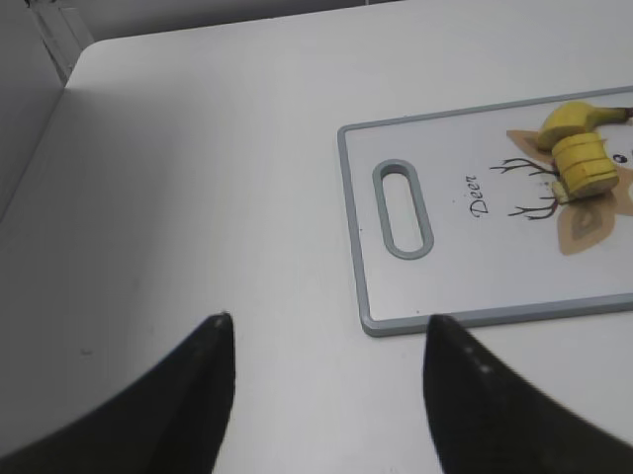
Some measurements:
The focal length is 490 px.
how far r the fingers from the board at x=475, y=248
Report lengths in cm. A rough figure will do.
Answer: 29
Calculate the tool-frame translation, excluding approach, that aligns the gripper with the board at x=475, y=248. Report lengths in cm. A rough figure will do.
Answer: 12 to the right and 8 down
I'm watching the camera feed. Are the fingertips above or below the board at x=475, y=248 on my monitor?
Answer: below
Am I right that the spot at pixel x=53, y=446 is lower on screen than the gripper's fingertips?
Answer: yes
